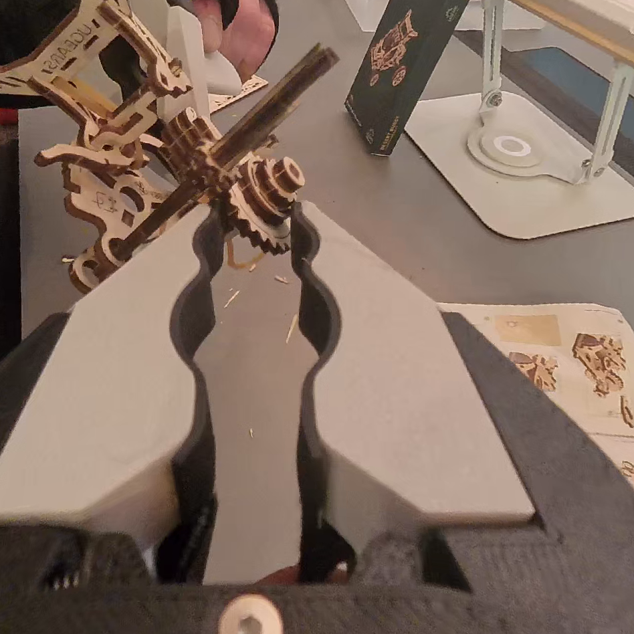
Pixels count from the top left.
**Question:** What distance is the dark box @ [414, 47] from the camera at (meters)? Tell me briefly.
**Answer:** 0.458 m.

**Question:** Based on this photo, what's the distance between the dark box @ [414, 47] and the white stand @ [539, 172] (meters)? Tell me briefly.
**Answer:** ~0.174 m

**Question:** Find which of the surface at [365, 100] and the surface at [151, 201] lies farther from the camera. Answer in a sentence.
**Answer:** The farther one is the surface at [365, 100].

**Question:** how far between the surface at [513, 213] and the surface at [513, 178]
In meters, please. Tell me briefly.
**Answer:** About 0.053 m.

**Question:** Taking the surface at [376, 311] as the reference, how far behind it is the surface at [513, 213] in depth (meters)? Tell me briefly.
**Answer:** 0.398 m, approximately.

**Question:** Please tell me the depth of the white stand @ [539, 172] as seen from the camera. In meters, please. Tell me briefly.
**Answer:** Depth: 0.530 m.

**Question:** From the camera's point of view, is the surface at [513, 178] more than 0.3 m away?
**Answer:** yes

